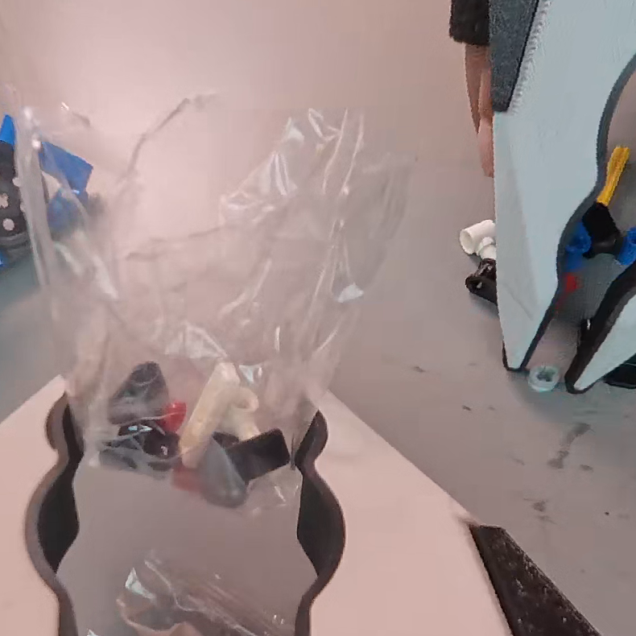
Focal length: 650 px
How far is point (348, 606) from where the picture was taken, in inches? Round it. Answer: ~3 inches
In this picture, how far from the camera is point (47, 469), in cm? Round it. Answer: ~9 centimetres
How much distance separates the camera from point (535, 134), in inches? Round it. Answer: ~6 inches
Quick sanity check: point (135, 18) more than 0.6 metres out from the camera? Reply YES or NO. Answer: NO
